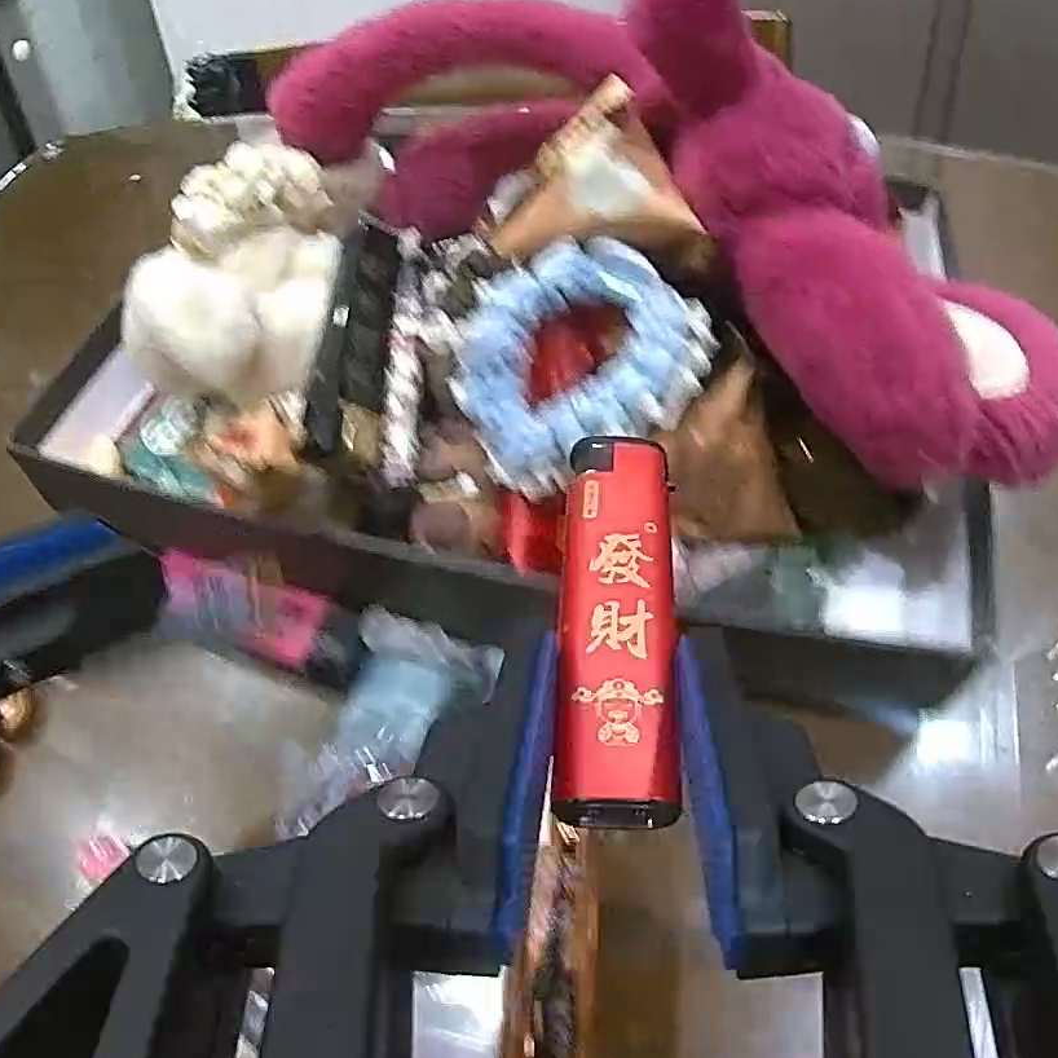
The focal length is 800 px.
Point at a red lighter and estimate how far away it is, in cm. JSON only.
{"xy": [616, 618], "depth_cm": 12.6}
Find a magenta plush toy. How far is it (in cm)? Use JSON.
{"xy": [933, 379], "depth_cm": 16.2}
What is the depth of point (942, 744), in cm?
19.3
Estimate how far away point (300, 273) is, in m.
0.224
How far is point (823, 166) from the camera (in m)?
0.192
